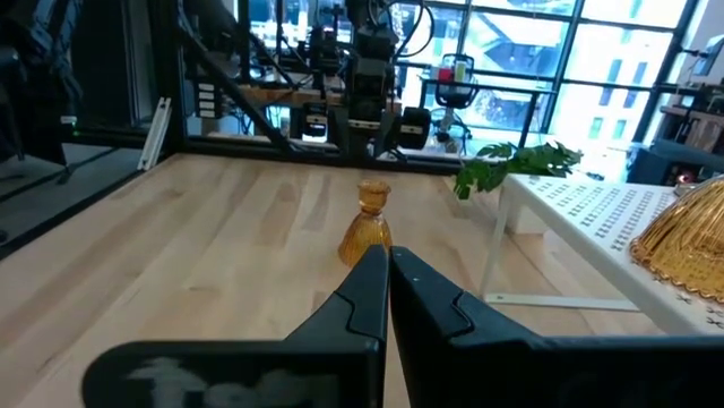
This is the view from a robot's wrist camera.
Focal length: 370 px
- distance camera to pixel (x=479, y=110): 348.9 cm.
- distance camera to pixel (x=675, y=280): 18.9 cm.
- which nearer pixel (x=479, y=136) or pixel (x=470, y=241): Pixel (x=470, y=241).
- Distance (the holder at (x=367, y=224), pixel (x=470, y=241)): 17.2 cm.
